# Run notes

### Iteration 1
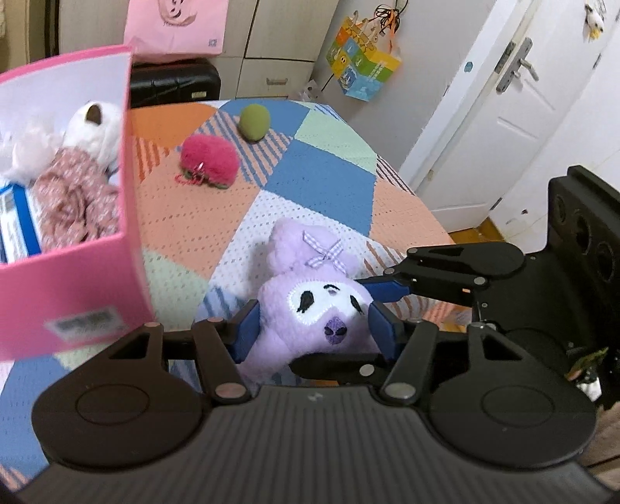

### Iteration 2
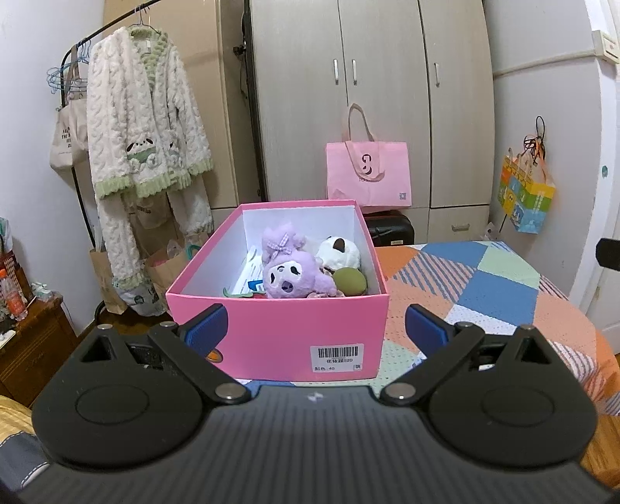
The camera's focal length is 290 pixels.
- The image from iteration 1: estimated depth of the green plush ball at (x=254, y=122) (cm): 32.8
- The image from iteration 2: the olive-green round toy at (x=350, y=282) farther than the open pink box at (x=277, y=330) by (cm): 12.1
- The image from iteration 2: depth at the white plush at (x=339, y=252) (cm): 40.2
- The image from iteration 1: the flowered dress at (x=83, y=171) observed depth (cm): 17.0
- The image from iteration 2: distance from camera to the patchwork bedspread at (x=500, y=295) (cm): 37.1
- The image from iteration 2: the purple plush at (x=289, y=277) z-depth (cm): 34.1
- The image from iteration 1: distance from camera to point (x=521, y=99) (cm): 73.7
